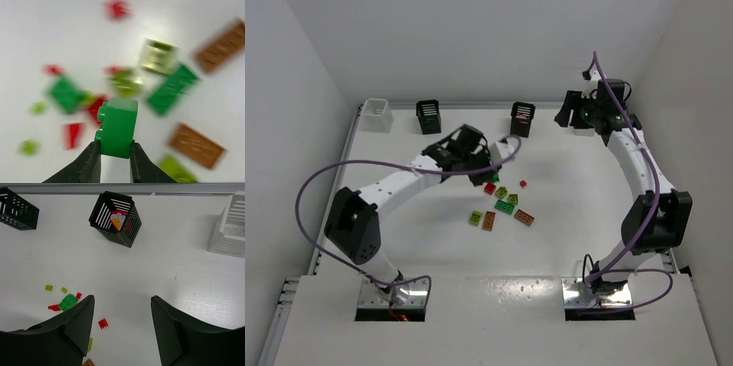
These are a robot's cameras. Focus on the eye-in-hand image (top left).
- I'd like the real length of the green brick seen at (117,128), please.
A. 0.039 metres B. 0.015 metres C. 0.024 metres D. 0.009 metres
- A. 0.039 metres
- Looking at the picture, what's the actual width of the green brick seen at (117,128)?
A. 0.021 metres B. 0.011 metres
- A. 0.021 metres
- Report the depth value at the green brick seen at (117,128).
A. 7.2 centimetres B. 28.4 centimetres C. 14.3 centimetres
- C. 14.3 centimetres
